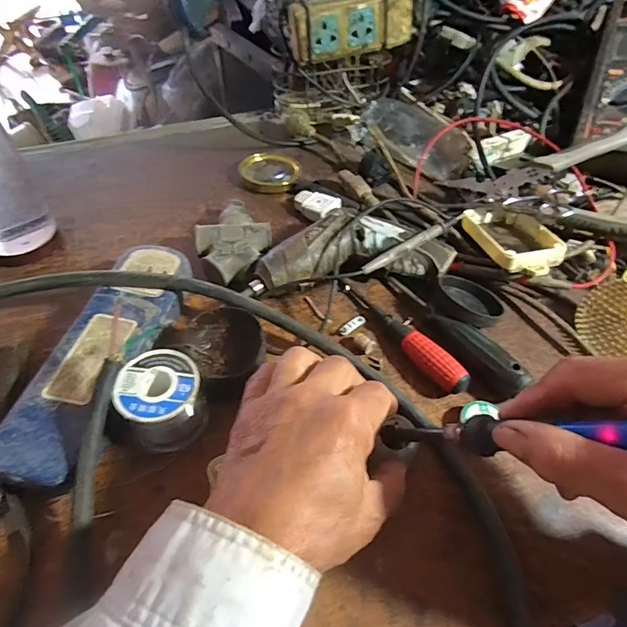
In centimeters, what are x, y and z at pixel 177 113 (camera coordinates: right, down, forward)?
(-50.1, -73.5, 162.1)

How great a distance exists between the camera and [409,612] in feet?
0.802

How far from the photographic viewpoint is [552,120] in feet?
1.660

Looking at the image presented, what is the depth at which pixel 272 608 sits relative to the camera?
175 millimetres

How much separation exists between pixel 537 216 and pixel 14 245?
0.485 m

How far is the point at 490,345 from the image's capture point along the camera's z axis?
332mm

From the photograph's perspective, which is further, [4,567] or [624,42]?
[624,42]

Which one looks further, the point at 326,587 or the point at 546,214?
the point at 546,214

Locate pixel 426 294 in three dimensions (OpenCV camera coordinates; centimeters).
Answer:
(9.8, -1.6, 38.0)

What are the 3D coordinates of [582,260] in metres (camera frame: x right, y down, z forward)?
(0.266, -0.053, 0.432)

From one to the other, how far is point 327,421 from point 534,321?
0.254 metres

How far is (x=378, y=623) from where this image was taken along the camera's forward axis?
0.790 feet

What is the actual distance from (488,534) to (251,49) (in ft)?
3.207

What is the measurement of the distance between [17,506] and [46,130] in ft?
4.353

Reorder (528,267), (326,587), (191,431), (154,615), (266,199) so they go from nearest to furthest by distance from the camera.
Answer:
1. (154,615)
2. (326,587)
3. (191,431)
4. (528,267)
5. (266,199)

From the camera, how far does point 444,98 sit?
1.847ft

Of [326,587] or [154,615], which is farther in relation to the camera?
[326,587]

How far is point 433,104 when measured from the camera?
0.546 metres

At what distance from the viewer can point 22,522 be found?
26.4cm

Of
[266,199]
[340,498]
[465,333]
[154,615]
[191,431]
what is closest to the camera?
[154,615]

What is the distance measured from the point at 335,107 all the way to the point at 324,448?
0.507 m

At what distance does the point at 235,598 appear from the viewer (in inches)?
6.62

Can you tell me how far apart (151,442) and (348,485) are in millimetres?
151
